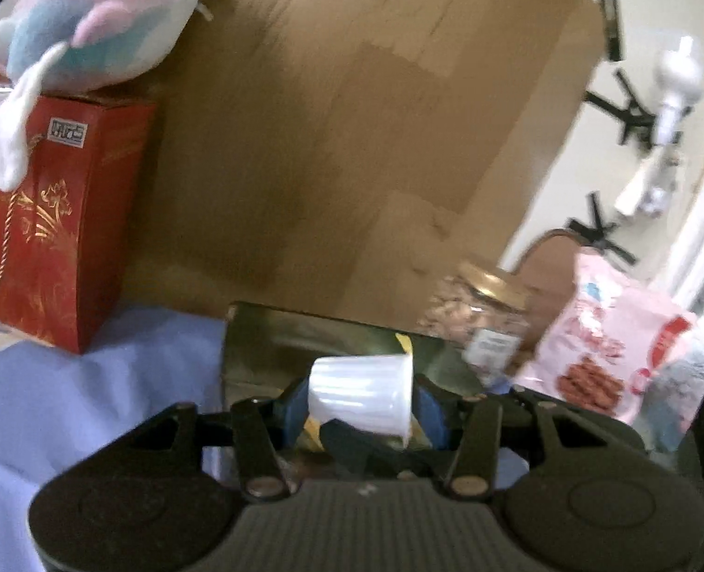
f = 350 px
Can you see whether the pink snack bag at (609, 349) or the pale blue cloth at (102, 401) is farther from the camera? Use a full sentence.
Answer: Of the pink snack bag at (609, 349) and the pale blue cloth at (102, 401), the one with the larger depth is the pink snack bag.
Ranking pixel (476, 468) and the shallow metallic tray at (275, 326) by distance from the camera, which comes out farther? Use a full sentence.
Answer: Of pixel (476, 468) and the shallow metallic tray at (275, 326), the camera is farther from the shallow metallic tray at (275, 326).
Range to pixel (523, 40) in cm? Tell me briefly.
Answer: The distance from the camera to pixel (523, 40) is 24.9 centimeters.
Compute the depth of pixel (634, 242) in camera coordinates. Use cm. Use a full sentence.
Answer: The estimated depth of pixel (634, 242) from the camera is 42.6 centimeters.
